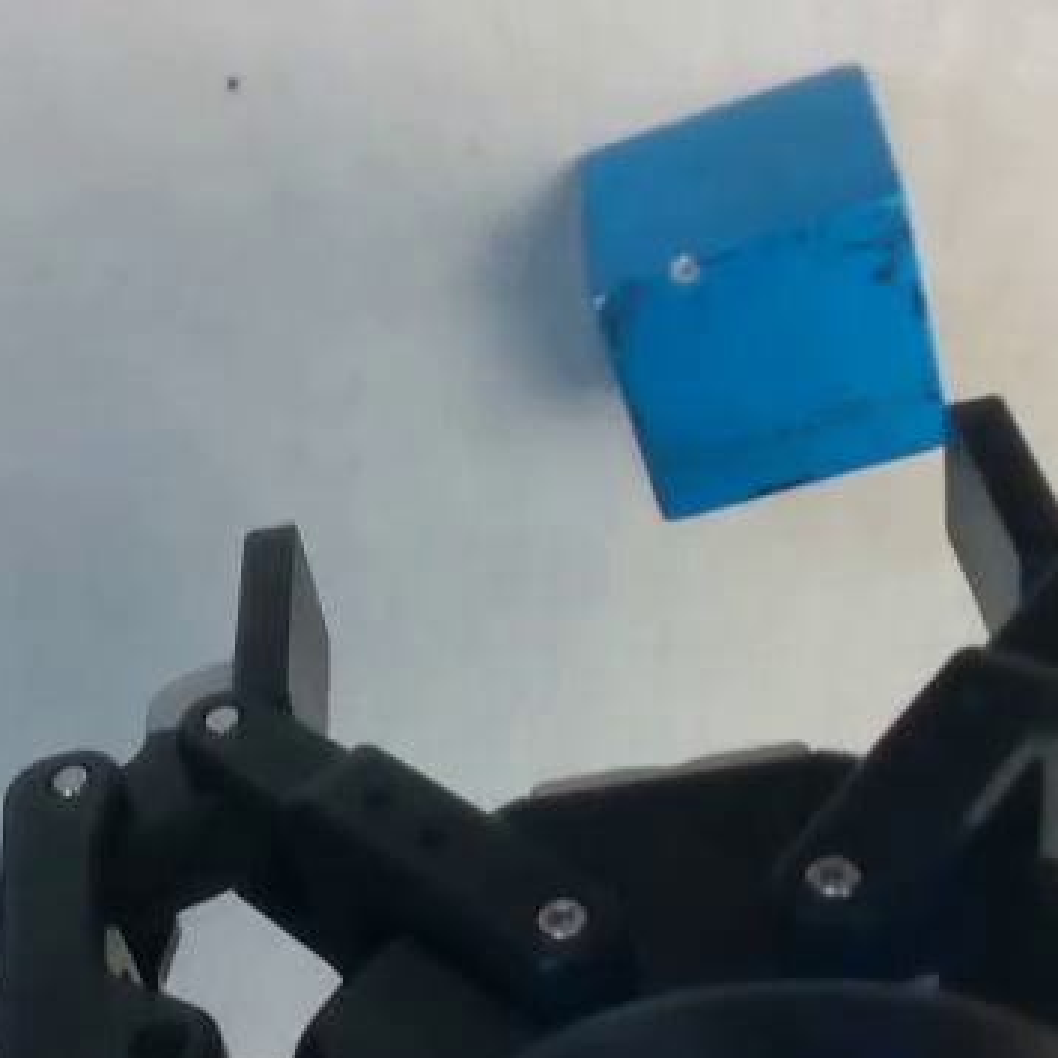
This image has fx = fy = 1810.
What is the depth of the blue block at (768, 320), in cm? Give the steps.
Physical size ≈ 6.7 cm
Edges: (709, 114), (814, 481)
Apparent size = sqrt((814 - 709)^2 + (481 - 114)^2) = 382 px
Distance from the camera = focal length * physical size / apparent size = 1810 * 6.7 / 382 = 31.7 cm
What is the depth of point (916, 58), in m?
0.313
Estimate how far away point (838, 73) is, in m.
0.314
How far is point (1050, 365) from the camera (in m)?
0.351
